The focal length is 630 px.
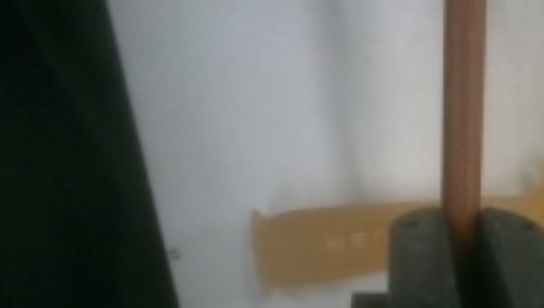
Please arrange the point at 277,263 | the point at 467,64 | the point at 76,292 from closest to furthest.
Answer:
the point at 467,64 → the point at 277,263 → the point at 76,292

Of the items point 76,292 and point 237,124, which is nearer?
point 237,124

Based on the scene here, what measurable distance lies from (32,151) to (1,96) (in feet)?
0.06

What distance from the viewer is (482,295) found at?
0.08m

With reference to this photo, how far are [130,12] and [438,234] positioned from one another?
11.1cm

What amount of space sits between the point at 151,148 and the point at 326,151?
0.04 metres

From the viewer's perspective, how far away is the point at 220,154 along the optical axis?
0.534ft

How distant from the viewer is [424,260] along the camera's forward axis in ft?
0.27

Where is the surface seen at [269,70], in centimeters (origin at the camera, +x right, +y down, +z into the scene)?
(0.0, -2.1, 16.3)

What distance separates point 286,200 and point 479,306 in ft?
0.26

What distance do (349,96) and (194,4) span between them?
45 mm

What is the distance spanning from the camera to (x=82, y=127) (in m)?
0.18

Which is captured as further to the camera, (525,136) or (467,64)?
(525,136)

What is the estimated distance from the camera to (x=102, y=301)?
0.18 m

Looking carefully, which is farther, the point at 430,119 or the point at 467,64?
the point at 430,119

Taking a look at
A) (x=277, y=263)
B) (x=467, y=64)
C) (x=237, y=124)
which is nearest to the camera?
(x=467, y=64)

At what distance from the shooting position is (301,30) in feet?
0.54

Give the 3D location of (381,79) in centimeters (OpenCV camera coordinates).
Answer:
(2.8, -1.9, 15.9)

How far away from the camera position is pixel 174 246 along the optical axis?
0.531 ft

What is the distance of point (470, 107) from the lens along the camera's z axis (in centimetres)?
8.2

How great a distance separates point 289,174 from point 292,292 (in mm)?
30

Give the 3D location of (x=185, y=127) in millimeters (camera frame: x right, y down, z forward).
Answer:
(-20, -6, 165)

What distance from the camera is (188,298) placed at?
0.16 meters
